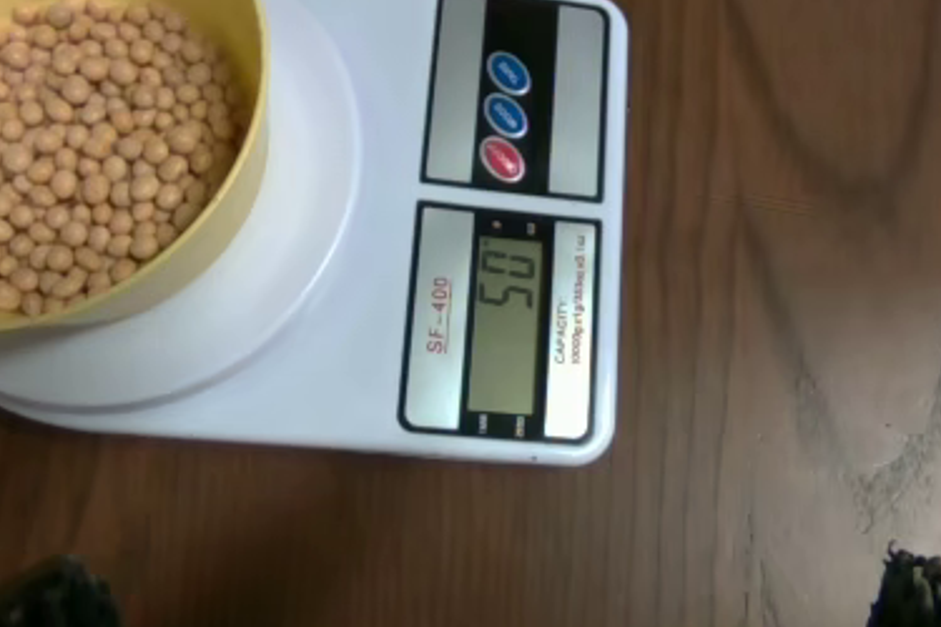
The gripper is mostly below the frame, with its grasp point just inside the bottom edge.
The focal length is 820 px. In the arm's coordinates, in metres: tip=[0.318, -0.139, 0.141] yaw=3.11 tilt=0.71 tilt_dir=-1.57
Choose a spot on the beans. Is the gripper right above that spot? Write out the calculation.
Beans: pixel (66, 124)
Going straight down, the gripper lands at: (505, 563)
Error right in the image ≈ -0.118 m
Error up in the image ≈ 0.114 m
Image right, in the arm's axes = (cos(yaw), sin(yaw)) = (cos(3.11), sin(3.11)) = (-1.000, 0.032)
Image up, in the arm's axes = (-sin(yaw), cos(yaw)) = (-0.032, -1.000)
Move = error right · image right + error up · image up = -0.118 · (-1.000, 0.032) + 0.114 · (-0.032, -1.000) = (0.114, -0.118) m
Goal = tip + move = (0.318, -0.139) + (0.114, -0.118) = (0.432, -0.257) m
Length of the move = √(0.114² + (-0.118)²) = 0.164 m
Lined up (within 0.02 m)? 0.164 ≥ 0.02, so no
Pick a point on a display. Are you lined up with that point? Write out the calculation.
Display: pixel (505, 312)
Going straight down, the gripper lands at: (505, 563)
Error right in the image ≈ 0.000 m
Error up in the image ≈ 0.072 m
Image right, in the arm's axes = (cos(yaw), sin(yaw)) = (cos(3.11), sin(3.11)) = (-1.000, 0.032)
Image up, in the arm's axes = (-sin(yaw), cos(yaw)) = (-0.032, -1.000)
Move = error right · image right + error up · image up = 0.000 · (-1.000, 0.032) + 0.072 · (-0.032, -1.000) = (-0.002, -0.072) m
Goal = tip + move = (0.318, -0.139) + (-0.002, -0.072) = (0.316, -0.211) m
Length of the move = √((-0.002)² + (-0.072)²) = 0.072 m
Lined up (within 0.02 m)? 0.072 ≥ 0.02, so no
